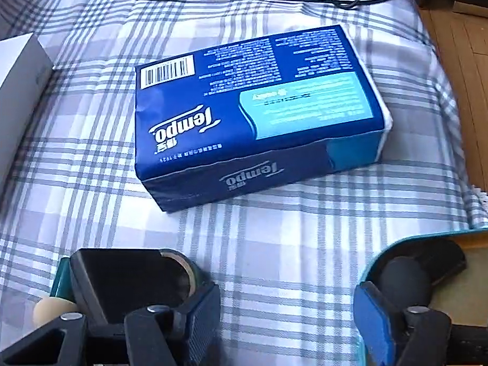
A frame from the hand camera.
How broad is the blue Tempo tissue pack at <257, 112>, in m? 0.104
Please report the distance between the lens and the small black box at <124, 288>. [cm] 19.2
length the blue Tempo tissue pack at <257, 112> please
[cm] 15.5
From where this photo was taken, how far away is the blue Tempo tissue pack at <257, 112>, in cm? 23.6
